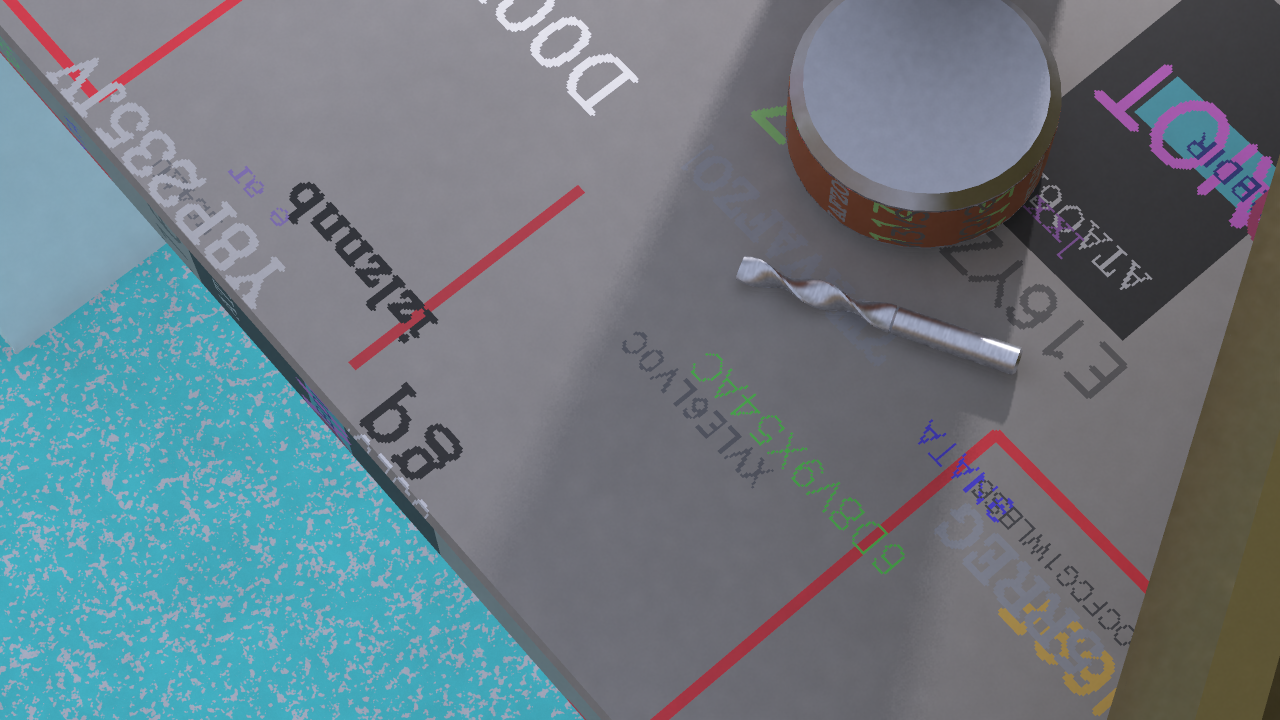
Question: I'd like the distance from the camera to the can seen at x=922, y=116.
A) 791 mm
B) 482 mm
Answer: A

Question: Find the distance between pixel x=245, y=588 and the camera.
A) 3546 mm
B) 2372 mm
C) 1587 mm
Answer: C

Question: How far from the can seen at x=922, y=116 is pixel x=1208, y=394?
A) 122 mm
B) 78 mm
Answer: A

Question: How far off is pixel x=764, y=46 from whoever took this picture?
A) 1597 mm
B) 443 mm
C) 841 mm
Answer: C

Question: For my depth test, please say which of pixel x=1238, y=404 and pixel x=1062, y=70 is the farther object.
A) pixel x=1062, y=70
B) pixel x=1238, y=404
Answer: A

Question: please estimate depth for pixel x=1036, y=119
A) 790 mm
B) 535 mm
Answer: A

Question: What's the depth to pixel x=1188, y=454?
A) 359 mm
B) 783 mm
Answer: B

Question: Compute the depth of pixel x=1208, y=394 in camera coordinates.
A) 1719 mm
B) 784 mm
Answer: B

